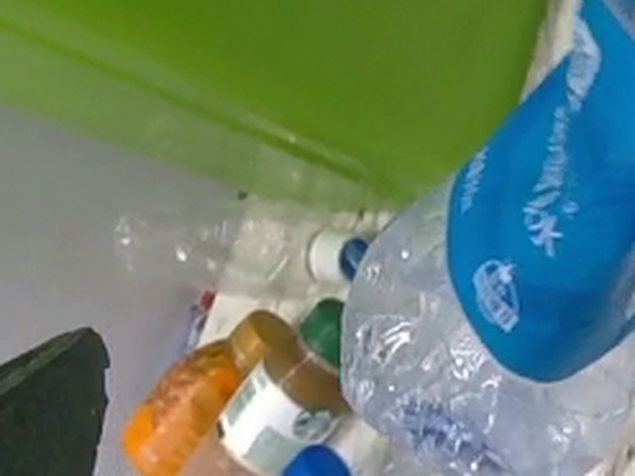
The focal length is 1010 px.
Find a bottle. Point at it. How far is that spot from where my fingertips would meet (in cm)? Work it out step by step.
Where the fingertips would meet: at (403, 360), depth ≈ 14.9 cm
Bottle: at (249, 252), depth ≈ 66.7 cm
Ahead = object depth − fingertip depth = 66.7 − 14.9 = 51.8 cm
Right of the fingertips ≈ -12.5 cm
Down from the fingertips ≈ -0.6 cm
Total distance = √(ahead² + right² + down²) = √(51.8² + (-12.5)² + (-0.6)²) = 53.3 cm
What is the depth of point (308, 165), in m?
0.500
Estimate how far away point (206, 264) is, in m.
0.665
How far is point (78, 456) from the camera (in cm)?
13.8
